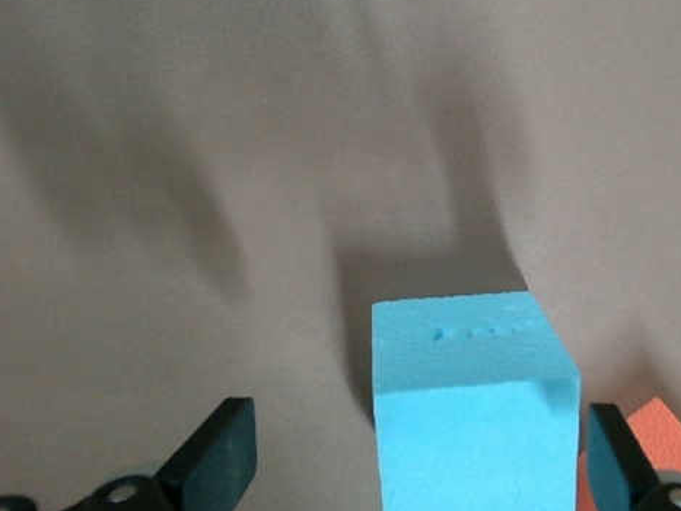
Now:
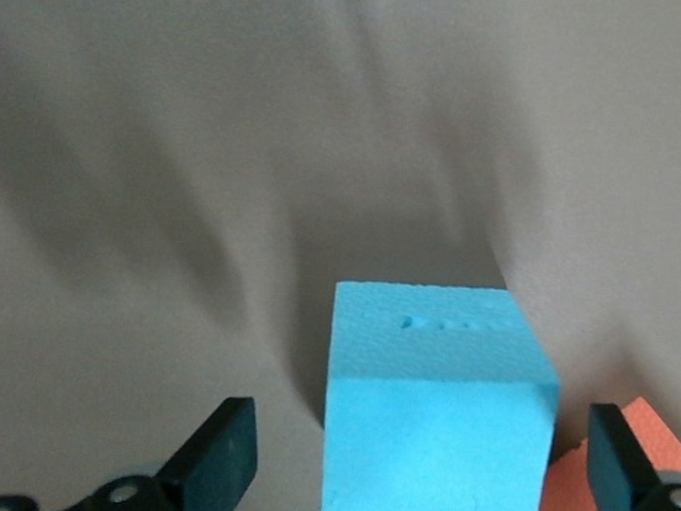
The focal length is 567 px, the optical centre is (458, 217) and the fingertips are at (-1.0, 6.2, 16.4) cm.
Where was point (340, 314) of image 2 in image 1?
[378, 334]
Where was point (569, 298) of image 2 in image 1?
[592, 304]
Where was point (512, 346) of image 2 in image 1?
[535, 346]
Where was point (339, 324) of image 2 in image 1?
[377, 344]
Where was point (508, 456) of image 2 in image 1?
[537, 444]
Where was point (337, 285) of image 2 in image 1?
[373, 306]
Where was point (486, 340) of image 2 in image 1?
[510, 343]
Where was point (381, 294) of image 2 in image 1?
[413, 310]
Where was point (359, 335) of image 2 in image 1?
[396, 351]
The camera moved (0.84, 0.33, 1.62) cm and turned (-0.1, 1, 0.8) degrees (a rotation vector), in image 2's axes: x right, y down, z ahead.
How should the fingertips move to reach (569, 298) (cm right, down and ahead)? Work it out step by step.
Same point in image 1: (592, 304)
Lens distortion: small
With the camera's turn undone = (592, 304) rotated by (0.1, -1, -0.8) degrees = (583, 301)
Shift in x = 583 - 569 = 14 px
Pixels from centre = 583 - 458 = 125 px
Depth = (focal length * move right - pixels from centre * move ahead) / shift = (567 * 0.84 - 125 * 1.62) / 14 = (476.28 - 202.5) / 14 = 273.78 / 14 = 19.6 cm
Right of the camera = (x - centre x) * depth / focal length = (569 - 458) * 19.6 / 567 = 3.8 cm
Down from the camera = (y - centre y) * depth / focal length = (298 - 217) * 19.6 / 567 = 2.8 cm
Offset = (right, down, depth) - fingertips = (3.8, 2.8, 19.6) - (-1.0, 6.2, 16.4) = (4.8, -3.4, 3.2) cm
Between the fingers? no
